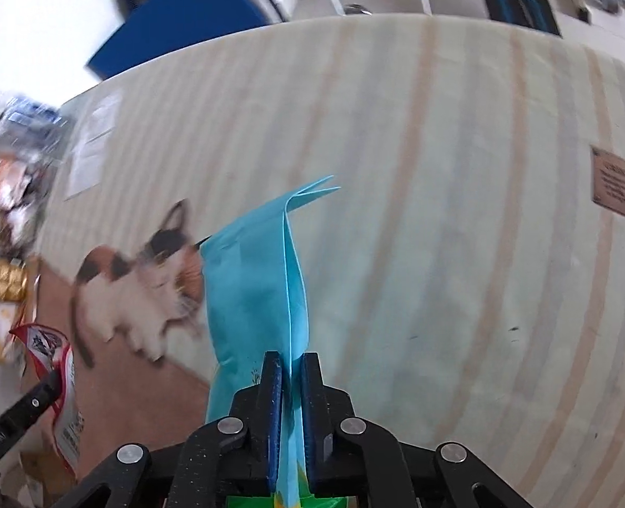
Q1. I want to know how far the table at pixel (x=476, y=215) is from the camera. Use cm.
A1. 22.6 cm

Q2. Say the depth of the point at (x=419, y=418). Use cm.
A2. 20.9 cm

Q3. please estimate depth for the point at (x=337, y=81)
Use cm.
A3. 29.9 cm

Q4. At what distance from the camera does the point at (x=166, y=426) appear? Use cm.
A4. 28.5 cm

